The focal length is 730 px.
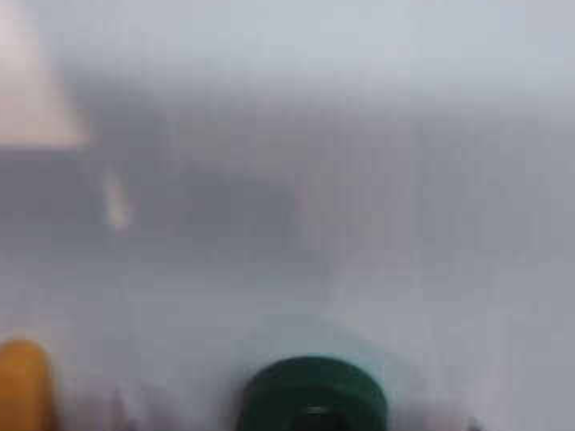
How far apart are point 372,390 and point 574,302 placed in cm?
3.1

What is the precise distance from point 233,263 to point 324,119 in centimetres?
2.5

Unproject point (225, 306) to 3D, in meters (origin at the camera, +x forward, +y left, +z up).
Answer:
(0.105, 0.009, -0.013)

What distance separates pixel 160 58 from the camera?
0.293ft

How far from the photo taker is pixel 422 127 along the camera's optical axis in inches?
3.52

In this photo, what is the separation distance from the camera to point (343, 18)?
0.277 ft

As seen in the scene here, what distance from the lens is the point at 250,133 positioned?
9.2 cm

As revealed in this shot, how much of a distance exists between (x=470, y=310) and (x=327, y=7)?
4.6cm

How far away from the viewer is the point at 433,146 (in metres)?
0.09

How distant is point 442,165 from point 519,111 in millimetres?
12

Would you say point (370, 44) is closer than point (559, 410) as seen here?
Yes

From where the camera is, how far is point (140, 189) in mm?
98

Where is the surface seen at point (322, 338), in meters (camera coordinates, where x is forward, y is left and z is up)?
(0.106, -0.005, -0.018)

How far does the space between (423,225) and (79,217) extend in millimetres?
46

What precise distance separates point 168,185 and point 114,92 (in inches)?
0.54

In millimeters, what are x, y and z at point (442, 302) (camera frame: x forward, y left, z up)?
(101, -22, -12)

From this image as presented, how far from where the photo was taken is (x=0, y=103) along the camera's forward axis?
0.309ft

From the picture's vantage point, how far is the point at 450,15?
0.271ft

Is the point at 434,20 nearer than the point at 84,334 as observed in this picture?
Yes

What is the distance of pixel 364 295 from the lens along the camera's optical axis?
102 millimetres
